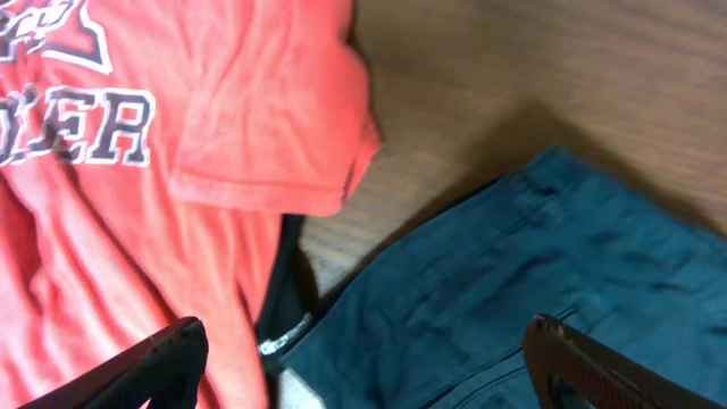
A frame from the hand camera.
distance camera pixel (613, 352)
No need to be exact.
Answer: 7 cm
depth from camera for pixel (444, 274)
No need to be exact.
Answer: 23 cm
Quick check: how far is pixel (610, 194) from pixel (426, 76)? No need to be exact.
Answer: 13 cm
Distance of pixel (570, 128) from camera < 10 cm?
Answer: no
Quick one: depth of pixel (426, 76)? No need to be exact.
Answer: 25 cm
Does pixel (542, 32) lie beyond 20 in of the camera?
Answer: no
